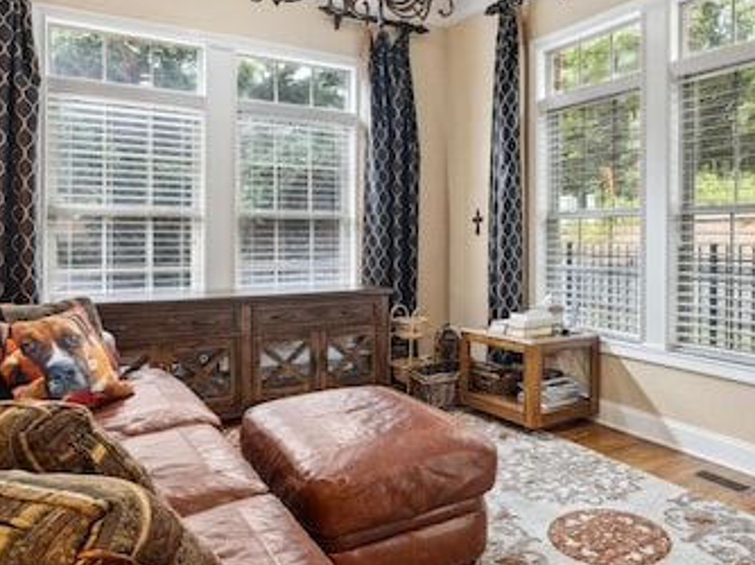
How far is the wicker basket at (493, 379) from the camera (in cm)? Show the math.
Edge pixels: (470, 375), (521, 383)
Real size ≈ 32.1 cm
Size in the image = √((521 − 470)² + (383 − 375)²) = 52 px
Focal length ≈ 650 px
Depth = focal length × real size ÷ size in the image = 650 × 32.1 ÷ 52 = 401.2 cm
